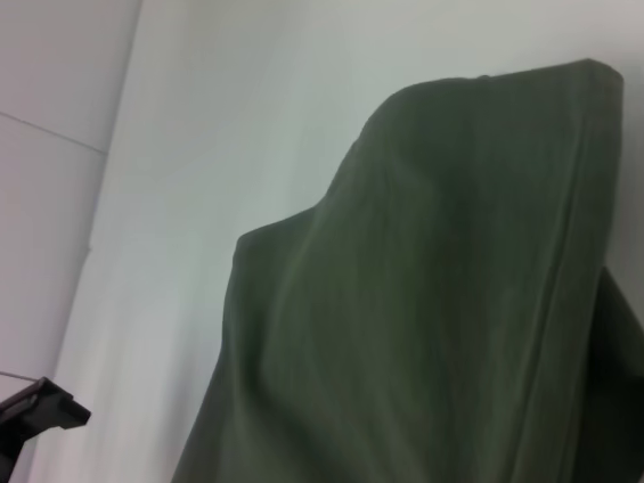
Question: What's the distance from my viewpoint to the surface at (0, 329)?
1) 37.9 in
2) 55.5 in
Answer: 1

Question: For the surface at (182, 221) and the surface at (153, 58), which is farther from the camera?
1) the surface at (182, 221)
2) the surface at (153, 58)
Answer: 2

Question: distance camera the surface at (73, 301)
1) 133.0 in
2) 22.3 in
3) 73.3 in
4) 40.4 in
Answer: 4

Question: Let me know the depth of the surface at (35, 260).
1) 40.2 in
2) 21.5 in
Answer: 1

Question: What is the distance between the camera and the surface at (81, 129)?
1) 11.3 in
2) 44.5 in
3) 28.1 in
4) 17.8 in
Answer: 2

